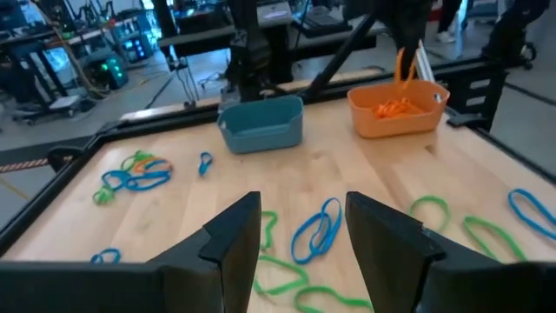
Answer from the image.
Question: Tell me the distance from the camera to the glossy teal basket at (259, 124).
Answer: Somewhere near 0.569 m.

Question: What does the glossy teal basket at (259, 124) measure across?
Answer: That'd be about 0.140 m.

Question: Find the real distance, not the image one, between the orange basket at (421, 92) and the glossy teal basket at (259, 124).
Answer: Close to 0.312 m.

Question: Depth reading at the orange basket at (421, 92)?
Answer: Roughly 0.514 m.

